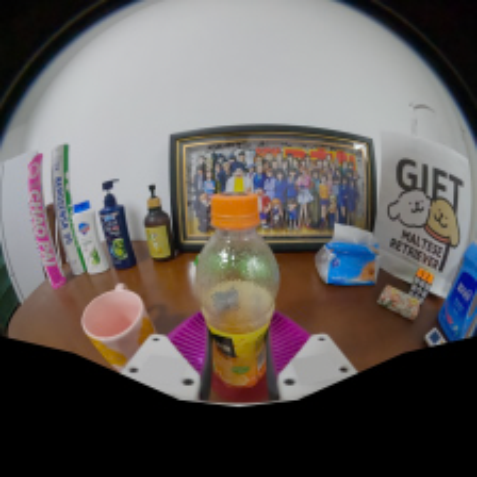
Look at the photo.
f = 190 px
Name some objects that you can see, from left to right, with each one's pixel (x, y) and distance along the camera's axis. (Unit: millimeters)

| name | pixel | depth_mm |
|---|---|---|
| white bottle | [84, 218] | 356 |
| blue bottle | [113, 222] | 395 |
| pink mug | [118, 322] | 204 |
| brown pump bottle | [156, 222] | 441 |
| framed group photo | [305, 182] | 476 |
| blue tissue pack | [339, 262] | 344 |

